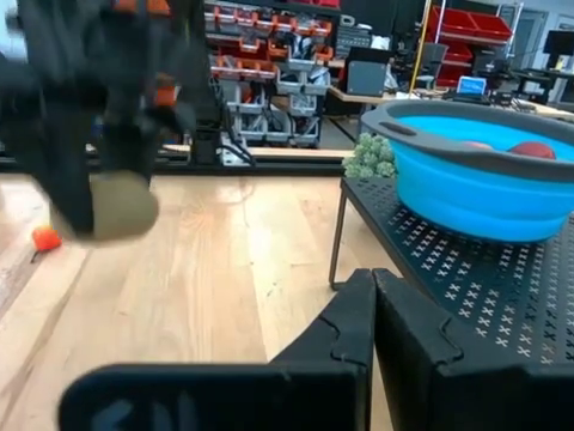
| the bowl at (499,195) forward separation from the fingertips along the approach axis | 15 cm |
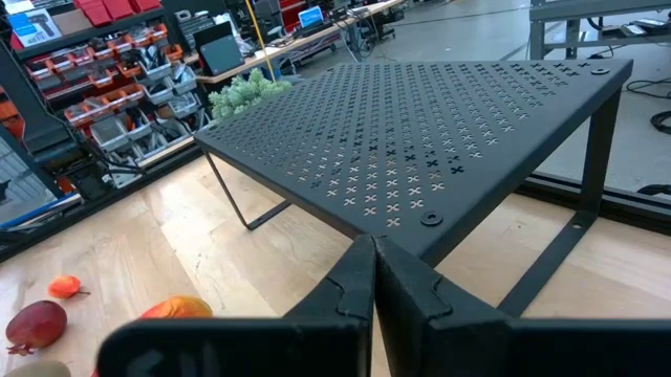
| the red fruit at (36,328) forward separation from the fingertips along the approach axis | 18 cm |
